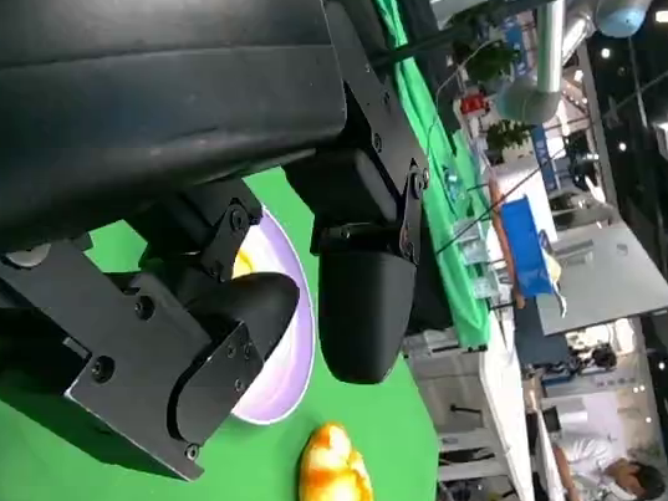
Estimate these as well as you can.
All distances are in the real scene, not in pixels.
point (625, 383) ↔ point (602, 280) distance = 3.88m
point (414, 67) distance from viewpoint = 1.07m
excess range of point (625, 383) relative to point (508, 313) = 3.04m
3D dist point (37, 428) to point (591, 325) = 1.38m
shallower of point (591, 325) and point (265, 446) = point (265, 446)
